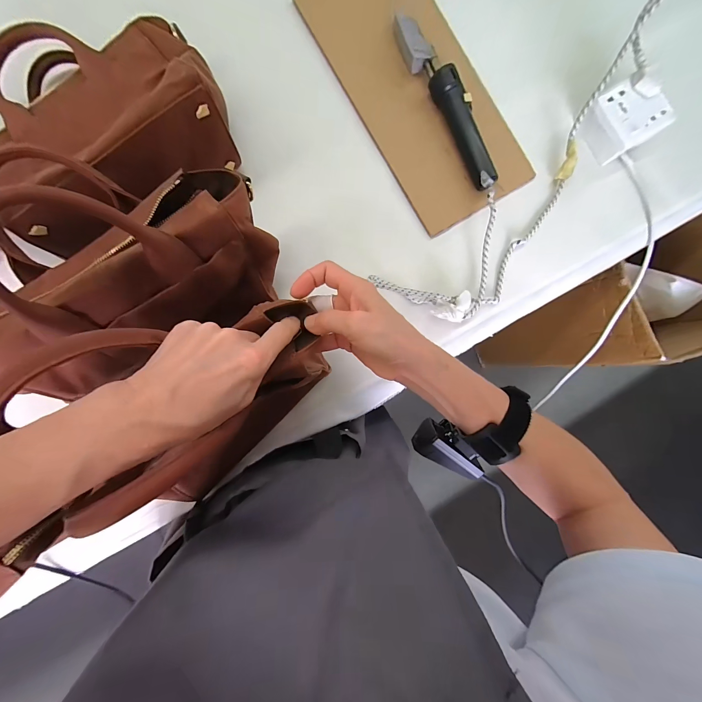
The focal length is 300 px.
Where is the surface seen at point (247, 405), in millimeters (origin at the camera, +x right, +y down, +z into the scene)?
(-78, 41, 229)

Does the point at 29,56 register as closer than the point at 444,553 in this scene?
No

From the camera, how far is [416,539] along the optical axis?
5.90 inches

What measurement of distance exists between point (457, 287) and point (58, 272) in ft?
1.491

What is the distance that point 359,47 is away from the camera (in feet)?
1.408

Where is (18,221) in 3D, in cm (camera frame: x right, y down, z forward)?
(-30.7, -11.9, 28.1)

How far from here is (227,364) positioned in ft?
0.629

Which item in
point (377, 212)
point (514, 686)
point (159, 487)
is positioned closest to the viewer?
point (514, 686)

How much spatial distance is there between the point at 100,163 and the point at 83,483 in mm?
295

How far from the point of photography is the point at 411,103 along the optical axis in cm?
43.3

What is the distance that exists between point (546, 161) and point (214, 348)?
54.3cm

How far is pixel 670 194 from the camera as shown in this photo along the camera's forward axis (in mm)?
502

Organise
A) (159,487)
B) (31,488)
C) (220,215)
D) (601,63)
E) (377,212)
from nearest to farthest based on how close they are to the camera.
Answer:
(31,488) → (159,487) → (220,215) → (377,212) → (601,63)

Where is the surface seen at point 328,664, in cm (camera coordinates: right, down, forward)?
(-0.9, 13.0, 12.6)

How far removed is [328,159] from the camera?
425 millimetres

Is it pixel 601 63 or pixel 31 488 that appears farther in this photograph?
pixel 601 63

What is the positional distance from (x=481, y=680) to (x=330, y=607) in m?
0.064

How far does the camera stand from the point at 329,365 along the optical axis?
1.318 feet

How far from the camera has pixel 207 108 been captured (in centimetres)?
31.7

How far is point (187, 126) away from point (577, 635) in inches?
19.49

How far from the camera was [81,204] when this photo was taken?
0.687 ft

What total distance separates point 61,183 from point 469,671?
17.47 inches

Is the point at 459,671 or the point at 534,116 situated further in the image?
the point at 534,116
